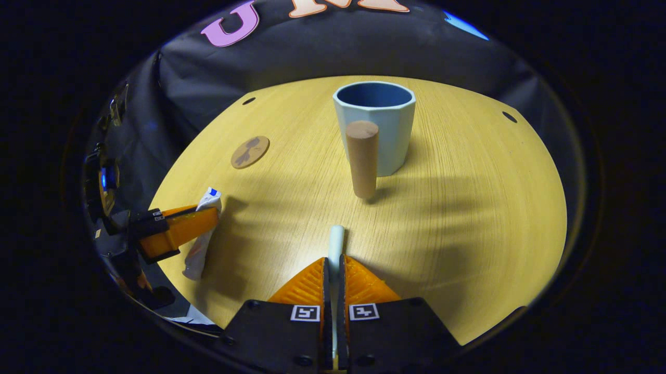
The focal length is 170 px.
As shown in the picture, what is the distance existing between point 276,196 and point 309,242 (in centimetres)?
8.0

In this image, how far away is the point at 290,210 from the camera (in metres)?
0.187

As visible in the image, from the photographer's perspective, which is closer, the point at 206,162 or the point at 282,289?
the point at 282,289

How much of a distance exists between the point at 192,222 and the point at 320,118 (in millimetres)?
275

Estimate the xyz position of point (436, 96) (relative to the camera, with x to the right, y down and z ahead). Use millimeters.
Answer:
(239, -250, 269)

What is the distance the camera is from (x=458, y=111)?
0.755 feet

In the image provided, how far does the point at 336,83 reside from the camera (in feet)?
1.222

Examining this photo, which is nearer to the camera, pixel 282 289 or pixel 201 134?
pixel 282 289

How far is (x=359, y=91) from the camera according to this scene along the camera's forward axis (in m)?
0.149

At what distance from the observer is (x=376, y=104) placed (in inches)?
6.44

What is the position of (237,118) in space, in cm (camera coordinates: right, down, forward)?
(-27.9, -24.1, 38.2)

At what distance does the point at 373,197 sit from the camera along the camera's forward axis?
0.175 m

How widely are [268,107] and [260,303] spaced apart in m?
0.456

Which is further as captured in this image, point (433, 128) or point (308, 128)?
point (308, 128)

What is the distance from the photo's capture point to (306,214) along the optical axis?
0.590ft

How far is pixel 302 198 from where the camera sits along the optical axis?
0.192 m

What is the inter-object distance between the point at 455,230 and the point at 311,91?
1.514 ft
